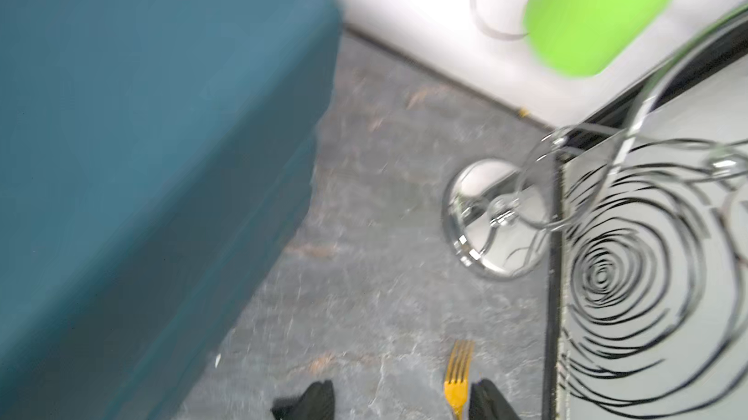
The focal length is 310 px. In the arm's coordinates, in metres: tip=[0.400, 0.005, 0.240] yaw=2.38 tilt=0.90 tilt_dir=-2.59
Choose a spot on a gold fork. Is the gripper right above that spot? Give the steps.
Gold fork: pixel (458, 376)
Spot straight below the gripper: (333, 369)
Gap right in the image ≈ 0.131 m
Gap up in the image ≈ -0.006 m
Image right, in the arm's axes = (cos(yaw), sin(yaw)) = (cos(2.38), sin(2.38)) = (-0.724, 0.690)
Image up, in the arm's axes = (-sin(yaw), cos(yaw)) = (-0.690, -0.724)
Move = gap right × image right + gap up × image up = 0.131 × (-0.724, 0.690) + (-0.006) × (-0.690, -0.724) = (-0.091, 0.095) m
Goal = tip + move = (0.400, 0.005) + (-0.091, 0.095) = (0.309, 0.100) m
Distance to move = √((-0.091)² + 0.095²) = 0.132 m
Lined up (within 0.02 m)? 0.132 ≥ 0.02, so no
